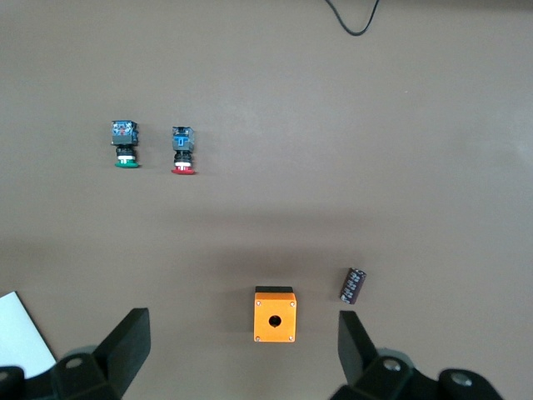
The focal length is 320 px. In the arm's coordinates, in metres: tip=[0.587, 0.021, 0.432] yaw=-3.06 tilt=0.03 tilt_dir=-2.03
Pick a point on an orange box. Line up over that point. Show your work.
Orange box: at (275, 314)
Spot straight below the gripper: (256, 212)
Offset right in the image ≈ 0.030 m
Offset up in the image ≈ -0.171 m
Image right, in the arm's axes = (cos(yaw), sin(yaw)) = (cos(-3.06), sin(-3.06)) = (-0.997, -0.082)
Image up, in the arm's axes = (-sin(yaw), cos(yaw)) = (0.082, -0.997)
Move = offset right × image right + offset up × image up = 0.030 × (-0.997, -0.082) + (-0.171) × (0.082, -0.997) = (-0.044, 0.168) m
New position = tip + move = (0.587, 0.021) + (-0.044, 0.168) = (0.543, 0.189) m
Distance to move = √((-0.044)² + 0.168²) = 0.174 m
Already lined up (within 0.02 m)? 0.174 ≥ 0.02, so no
